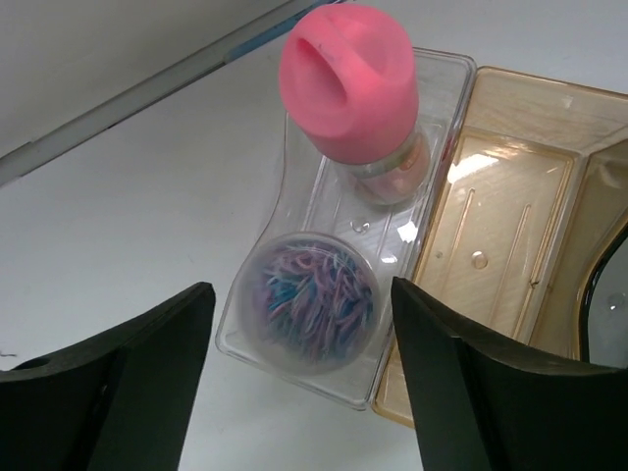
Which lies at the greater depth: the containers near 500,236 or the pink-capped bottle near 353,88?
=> The containers
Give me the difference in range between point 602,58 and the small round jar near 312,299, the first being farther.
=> Around 0.03 m
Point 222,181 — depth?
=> Around 0.26 m
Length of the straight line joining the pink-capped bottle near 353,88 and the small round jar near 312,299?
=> Around 0.11 m
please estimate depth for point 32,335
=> Around 0.29 m
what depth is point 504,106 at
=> Around 0.19 m
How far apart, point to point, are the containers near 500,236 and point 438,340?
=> Around 0.15 m
